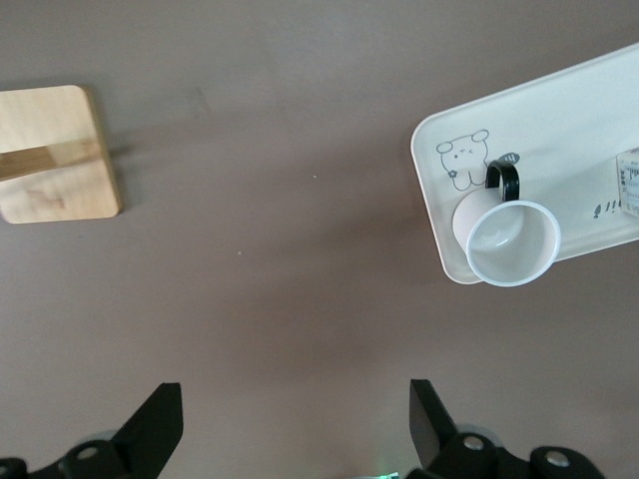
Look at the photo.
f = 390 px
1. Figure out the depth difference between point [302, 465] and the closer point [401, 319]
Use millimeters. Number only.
119
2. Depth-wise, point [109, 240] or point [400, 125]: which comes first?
point [400, 125]
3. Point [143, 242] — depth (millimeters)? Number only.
517
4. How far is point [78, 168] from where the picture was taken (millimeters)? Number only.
474
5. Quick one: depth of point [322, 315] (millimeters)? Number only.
538
